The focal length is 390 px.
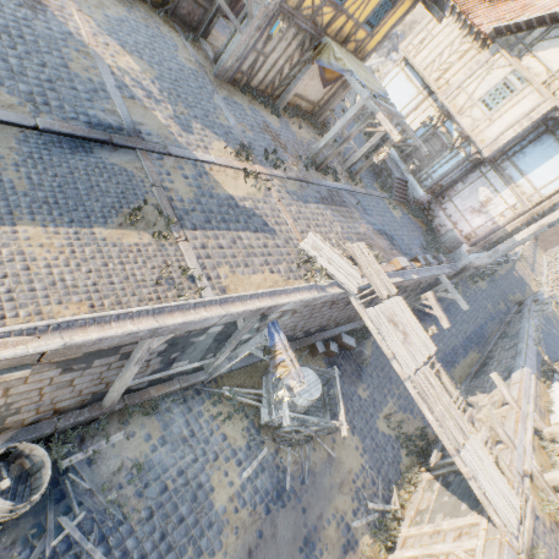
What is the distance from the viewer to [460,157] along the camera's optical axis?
62.0 ft

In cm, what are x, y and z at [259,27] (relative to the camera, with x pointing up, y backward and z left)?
(813, -1252, 66)

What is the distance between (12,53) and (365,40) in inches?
492

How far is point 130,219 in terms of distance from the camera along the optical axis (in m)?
7.15

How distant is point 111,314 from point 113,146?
4.16 meters

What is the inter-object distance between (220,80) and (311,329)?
9277 mm

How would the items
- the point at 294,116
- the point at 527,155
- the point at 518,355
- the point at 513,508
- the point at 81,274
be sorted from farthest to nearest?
the point at 518,355
the point at 527,155
the point at 294,116
the point at 513,508
the point at 81,274

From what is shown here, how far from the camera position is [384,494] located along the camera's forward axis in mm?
12626

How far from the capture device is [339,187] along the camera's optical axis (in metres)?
15.3

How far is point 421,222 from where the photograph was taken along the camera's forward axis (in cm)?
2045

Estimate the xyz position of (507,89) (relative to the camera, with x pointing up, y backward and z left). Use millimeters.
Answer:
(8284, -17460, -9889)

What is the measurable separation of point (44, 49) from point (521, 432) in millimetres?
17483

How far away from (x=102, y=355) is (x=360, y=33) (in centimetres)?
1476

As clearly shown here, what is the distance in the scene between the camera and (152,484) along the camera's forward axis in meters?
8.16

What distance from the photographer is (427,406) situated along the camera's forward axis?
10.4 metres

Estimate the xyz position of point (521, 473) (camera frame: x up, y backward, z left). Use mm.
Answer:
(-5691, -11850, -7057)

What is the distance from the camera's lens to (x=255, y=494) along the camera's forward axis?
9619mm

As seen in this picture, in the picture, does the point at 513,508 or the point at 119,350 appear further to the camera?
the point at 513,508

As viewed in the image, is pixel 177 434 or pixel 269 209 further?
pixel 269 209

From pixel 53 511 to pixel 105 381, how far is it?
2.35 m

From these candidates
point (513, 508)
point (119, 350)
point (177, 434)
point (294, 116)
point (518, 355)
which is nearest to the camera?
point (119, 350)

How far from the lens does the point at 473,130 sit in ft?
60.1

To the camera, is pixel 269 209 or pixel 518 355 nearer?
pixel 269 209
